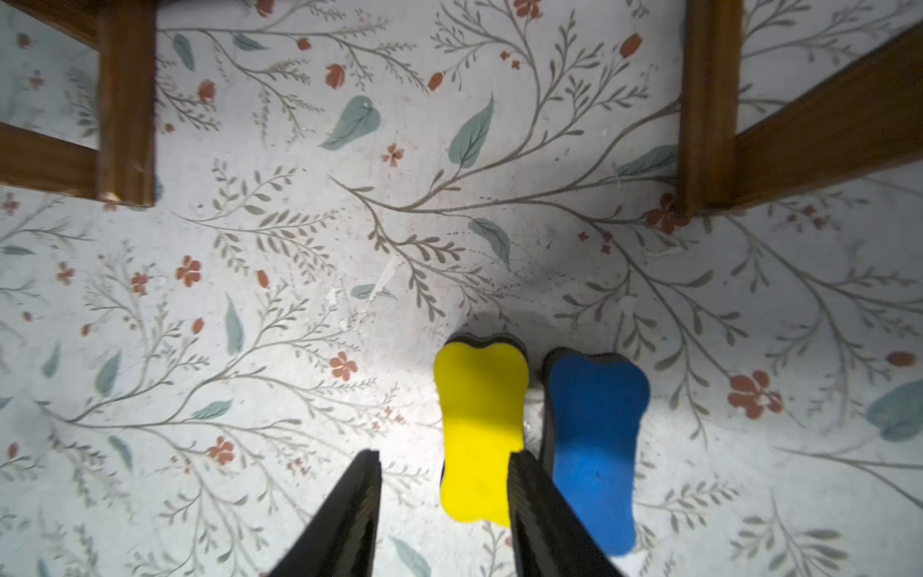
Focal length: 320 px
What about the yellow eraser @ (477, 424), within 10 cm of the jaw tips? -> yes
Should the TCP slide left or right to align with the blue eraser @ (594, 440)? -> The blue eraser @ (594, 440) is positioned to the gripper's right.
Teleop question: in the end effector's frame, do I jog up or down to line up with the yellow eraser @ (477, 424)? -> For pointing at the yellow eraser @ (477, 424), the required vertical shift in the end effector's frame is down.
